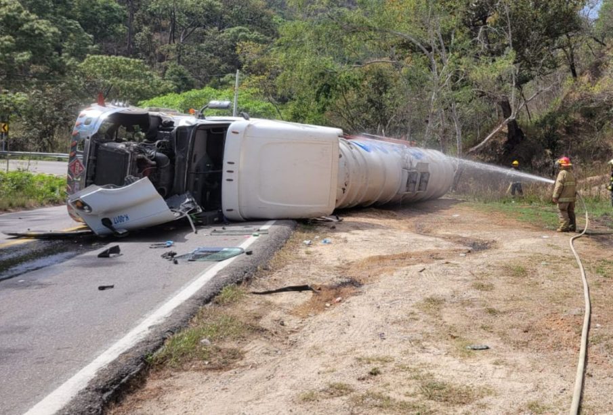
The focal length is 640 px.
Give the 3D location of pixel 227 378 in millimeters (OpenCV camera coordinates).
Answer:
(-507, 1102, 4121)

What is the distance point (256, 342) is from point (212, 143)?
24.4 feet

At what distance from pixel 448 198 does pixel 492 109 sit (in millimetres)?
14233

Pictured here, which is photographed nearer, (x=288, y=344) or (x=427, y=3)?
(x=288, y=344)

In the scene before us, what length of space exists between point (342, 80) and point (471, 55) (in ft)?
19.7

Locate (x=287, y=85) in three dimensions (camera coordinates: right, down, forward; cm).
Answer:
(-84, -538, 2814)

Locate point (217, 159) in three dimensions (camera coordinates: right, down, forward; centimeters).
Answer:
(-166, -89, 1186)

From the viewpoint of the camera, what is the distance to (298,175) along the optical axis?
11.2 meters

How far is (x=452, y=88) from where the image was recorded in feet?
89.2

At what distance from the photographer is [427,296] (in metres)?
6.05

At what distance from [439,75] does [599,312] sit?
21342 mm

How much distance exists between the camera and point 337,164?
38.5ft

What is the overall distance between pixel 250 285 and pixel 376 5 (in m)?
21.4

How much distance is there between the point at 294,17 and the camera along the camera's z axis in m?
27.1

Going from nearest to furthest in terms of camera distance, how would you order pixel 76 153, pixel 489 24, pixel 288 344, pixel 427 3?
pixel 288 344, pixel 76 153, pixel 427 3, pixel 489 24

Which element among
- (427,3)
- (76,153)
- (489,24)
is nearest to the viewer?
(76,153)

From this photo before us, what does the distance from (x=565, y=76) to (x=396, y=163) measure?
23500 mm

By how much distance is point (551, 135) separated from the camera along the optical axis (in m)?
30.5

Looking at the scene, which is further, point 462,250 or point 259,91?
point 259,91

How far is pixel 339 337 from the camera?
4891mm

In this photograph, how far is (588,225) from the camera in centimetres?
1352

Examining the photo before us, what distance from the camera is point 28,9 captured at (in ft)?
167

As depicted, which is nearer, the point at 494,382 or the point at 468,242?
the point at 494,382
